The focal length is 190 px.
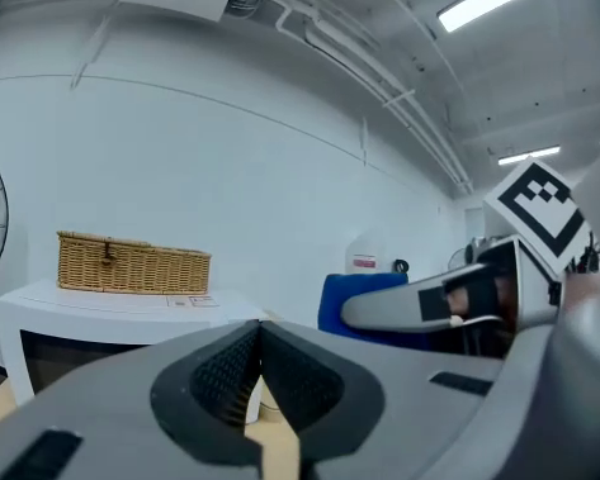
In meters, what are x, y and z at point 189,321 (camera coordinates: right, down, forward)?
(-0.160, 0.126, 0.246)

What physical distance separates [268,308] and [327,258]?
64.8cm

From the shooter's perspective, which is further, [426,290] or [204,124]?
[204,124]

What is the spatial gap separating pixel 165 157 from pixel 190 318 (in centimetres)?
112.3

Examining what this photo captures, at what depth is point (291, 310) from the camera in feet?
4.64

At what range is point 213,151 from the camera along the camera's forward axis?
111.0 cm

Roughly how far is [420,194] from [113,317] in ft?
11.78

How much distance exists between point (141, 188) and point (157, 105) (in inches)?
24.29

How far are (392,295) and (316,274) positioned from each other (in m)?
1.46

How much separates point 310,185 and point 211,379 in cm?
159.7

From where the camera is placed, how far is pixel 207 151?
42.71 inches

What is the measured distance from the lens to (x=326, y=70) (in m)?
1.84

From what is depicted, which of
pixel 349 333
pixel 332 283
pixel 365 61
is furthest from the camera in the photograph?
pixel 365 61

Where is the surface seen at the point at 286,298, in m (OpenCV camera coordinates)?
(-0.094, 0.431, 1.392)

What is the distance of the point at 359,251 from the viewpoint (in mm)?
1731

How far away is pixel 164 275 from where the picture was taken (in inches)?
12.61

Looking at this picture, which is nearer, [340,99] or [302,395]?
[302,395]

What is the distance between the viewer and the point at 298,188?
150.0 cm

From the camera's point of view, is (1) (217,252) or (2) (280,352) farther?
(1) (217,252)

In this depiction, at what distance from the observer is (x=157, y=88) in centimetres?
86.2

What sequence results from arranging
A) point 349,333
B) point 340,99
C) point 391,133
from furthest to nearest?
point 391,133 > point 340,99 > point 349,333

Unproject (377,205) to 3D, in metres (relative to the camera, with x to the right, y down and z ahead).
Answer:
(0.874, -0.371, 2.126)

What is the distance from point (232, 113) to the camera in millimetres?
1198
